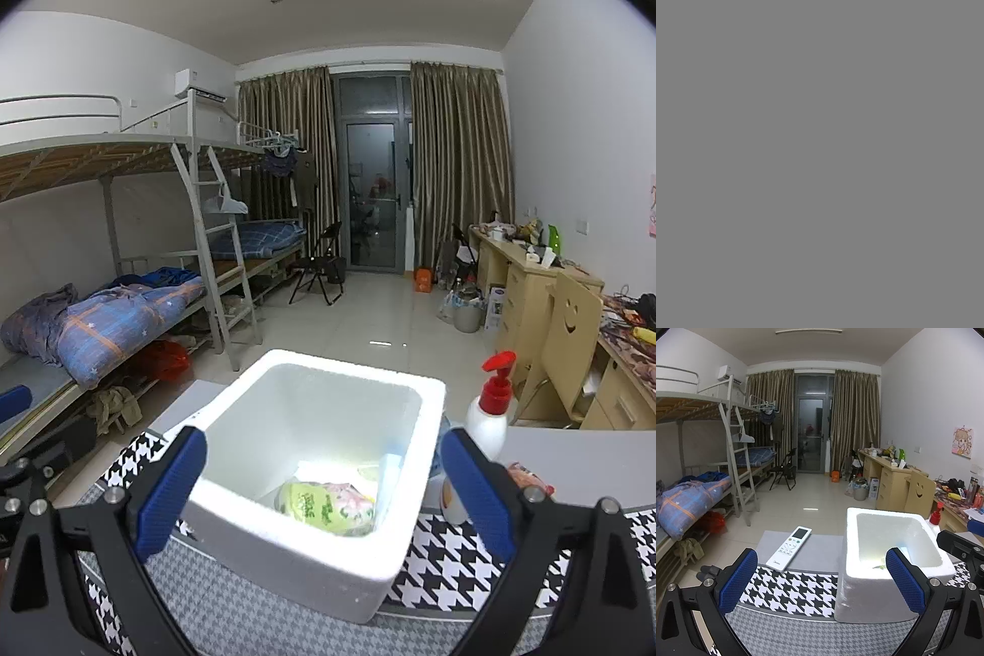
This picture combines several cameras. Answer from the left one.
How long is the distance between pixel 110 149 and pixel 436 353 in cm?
241.9

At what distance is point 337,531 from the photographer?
20.6cm

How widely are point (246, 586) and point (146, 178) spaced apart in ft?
9.960

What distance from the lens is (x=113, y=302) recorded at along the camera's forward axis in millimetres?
1155

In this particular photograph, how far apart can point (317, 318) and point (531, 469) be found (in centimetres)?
239.2

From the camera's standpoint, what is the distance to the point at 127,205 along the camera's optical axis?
2.094 metres

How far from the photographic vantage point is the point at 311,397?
11.57 inches

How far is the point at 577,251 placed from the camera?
1585mm

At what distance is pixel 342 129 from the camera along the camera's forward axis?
10.716 feet

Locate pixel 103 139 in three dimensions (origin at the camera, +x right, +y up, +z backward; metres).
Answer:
(-1.023, 0.890, -0.934)

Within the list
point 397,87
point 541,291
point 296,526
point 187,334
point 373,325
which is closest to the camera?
point 296,526

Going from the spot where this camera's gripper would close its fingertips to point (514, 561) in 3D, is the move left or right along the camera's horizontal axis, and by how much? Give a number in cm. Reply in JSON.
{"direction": "right", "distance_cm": 4.4}

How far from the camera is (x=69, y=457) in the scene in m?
0.095

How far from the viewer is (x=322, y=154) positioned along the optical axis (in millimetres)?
3296

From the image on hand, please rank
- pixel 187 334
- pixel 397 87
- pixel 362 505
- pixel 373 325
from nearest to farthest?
pixel 362 505 → pixel 187 334 → pixel 373 325 → pixel 397 87

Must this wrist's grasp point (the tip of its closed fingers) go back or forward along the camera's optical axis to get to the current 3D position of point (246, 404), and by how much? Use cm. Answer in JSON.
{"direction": "forward", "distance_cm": 13.0}

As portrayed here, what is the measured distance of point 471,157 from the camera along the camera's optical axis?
9.380ft

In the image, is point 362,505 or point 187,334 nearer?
point 362,505

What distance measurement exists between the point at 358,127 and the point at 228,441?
3987 mm

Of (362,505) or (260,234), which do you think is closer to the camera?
(362,505)

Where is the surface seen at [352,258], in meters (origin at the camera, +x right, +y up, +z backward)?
(0.314, 0.923, -3.983)

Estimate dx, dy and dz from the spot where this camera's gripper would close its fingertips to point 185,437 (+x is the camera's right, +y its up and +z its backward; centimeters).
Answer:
(-5.0, 0.5, 3.0)

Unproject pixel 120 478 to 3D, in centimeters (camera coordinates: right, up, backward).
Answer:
(-28.9, -20.6, -32.0)

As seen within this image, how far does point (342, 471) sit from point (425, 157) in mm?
3604

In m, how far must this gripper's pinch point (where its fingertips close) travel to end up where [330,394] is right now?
0.159

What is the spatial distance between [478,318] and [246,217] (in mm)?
3077

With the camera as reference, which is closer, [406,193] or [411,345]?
[411,345]
